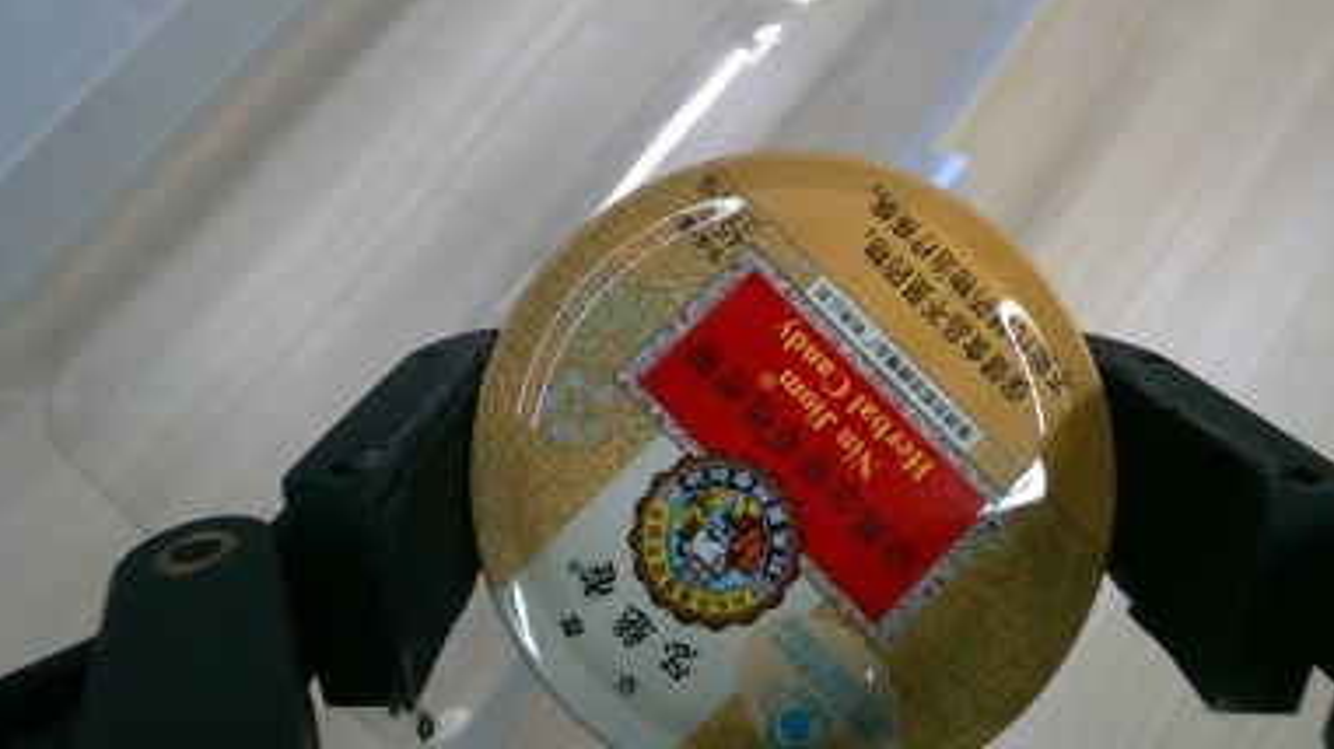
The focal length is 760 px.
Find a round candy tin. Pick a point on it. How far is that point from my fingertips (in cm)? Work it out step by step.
Where the fingertips would meet: at (775, 379), depth ~ 11.4 cm
Round candy tin: at (796, 442), depth ~ 7.8 cm
Ahead = object depth - fingertip depth = 7.8 - 11.4 = -3.6 cm
Right of the fingertips ~ -0.1 cm
Down from the fingertips ~ 0.4 cm
Straight-line distance = sqrt(ahead**2 + right**2 + down**2) = sqrt((-3.6)**2 + (-0.1)**2 + 0.4**2) = 3.6 cm
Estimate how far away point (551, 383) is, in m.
0.079
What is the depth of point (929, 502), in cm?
7.8
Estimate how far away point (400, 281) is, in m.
0.238
